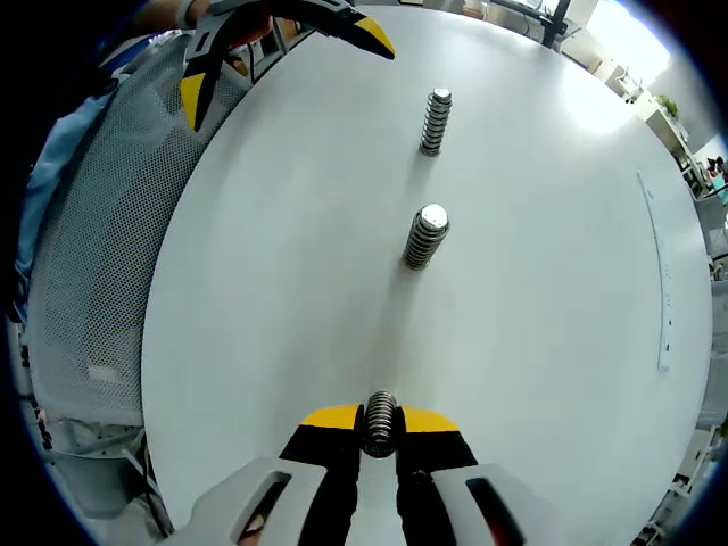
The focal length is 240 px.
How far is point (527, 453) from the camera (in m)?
0.126
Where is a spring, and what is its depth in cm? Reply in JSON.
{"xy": [430, 224], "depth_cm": 9.4}
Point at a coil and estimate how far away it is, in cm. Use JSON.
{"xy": [382, 404], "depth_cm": 11.1}
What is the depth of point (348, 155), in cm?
16.7
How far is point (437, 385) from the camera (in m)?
0.138
